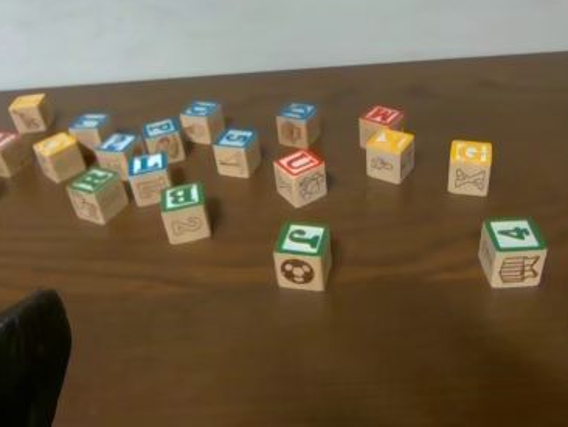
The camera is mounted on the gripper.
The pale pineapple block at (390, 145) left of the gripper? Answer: no
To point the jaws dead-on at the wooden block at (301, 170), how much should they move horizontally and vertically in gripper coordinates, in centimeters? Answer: 0.9 cm to the left, 10.6 cm down
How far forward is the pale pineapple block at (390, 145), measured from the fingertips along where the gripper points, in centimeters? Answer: approx. 29.4 cm
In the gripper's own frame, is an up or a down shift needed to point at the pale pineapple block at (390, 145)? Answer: down
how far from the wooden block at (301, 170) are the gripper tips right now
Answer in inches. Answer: approx. 11.4 in
